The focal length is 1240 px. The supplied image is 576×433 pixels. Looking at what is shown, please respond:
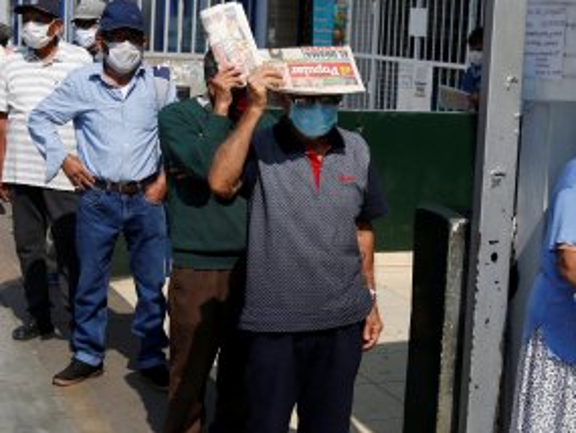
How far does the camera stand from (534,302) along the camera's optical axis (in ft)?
12.3

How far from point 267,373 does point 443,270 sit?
0.67 m

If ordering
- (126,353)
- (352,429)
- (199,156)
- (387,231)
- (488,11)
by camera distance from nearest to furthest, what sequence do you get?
(488,11), (199,156), (352,429), (126,353), (387,231)

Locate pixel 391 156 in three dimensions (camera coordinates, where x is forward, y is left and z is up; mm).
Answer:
(9620, -798, 462)

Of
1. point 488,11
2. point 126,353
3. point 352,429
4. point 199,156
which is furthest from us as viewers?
point 126,353

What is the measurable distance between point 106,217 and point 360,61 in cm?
768

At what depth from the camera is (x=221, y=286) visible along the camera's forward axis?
16.2 feet

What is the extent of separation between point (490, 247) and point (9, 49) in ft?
26.0

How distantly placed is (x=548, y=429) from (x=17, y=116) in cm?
425

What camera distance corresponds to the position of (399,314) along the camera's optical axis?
8.08 m

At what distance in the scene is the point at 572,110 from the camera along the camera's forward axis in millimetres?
3837

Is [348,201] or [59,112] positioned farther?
[59,112]

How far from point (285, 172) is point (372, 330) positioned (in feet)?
2.21

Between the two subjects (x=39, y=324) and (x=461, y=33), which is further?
(x=461, y=33)

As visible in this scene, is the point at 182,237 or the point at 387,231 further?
the point at 387,231

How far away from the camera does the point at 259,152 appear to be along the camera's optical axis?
4.07 metres

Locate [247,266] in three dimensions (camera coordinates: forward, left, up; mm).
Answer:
(4092, 132, -163)

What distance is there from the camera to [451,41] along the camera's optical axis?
11.4 metres

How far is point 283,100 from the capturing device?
408 centimetres

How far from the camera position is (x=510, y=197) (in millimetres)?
3902

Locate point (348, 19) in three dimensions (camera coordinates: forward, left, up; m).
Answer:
(13.53, -0.66, 2.13)

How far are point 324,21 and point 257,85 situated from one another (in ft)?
33.5

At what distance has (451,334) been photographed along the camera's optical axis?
13.2 feet
